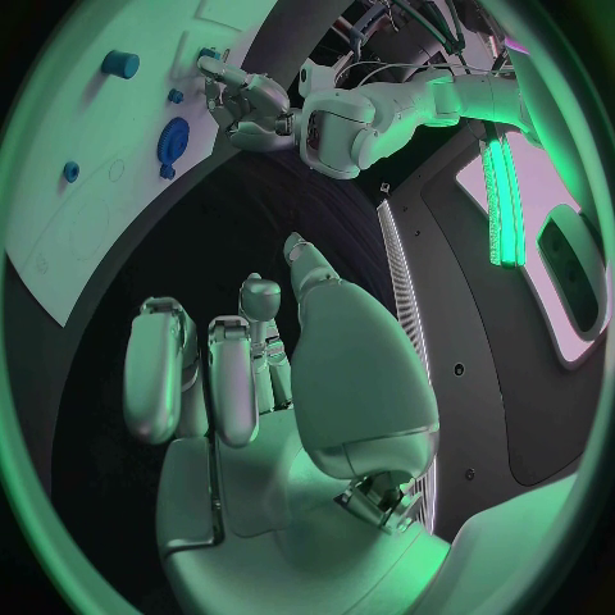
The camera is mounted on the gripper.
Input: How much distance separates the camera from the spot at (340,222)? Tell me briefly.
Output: The camera is 1.56 m from the spot at (340,222).
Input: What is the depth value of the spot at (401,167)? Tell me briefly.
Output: The spot at (401,167) sits about 2.15 m away.
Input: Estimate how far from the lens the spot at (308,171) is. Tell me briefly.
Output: Roughly 1.56 m.
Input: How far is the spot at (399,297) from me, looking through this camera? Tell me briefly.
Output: 1.77 m or so.
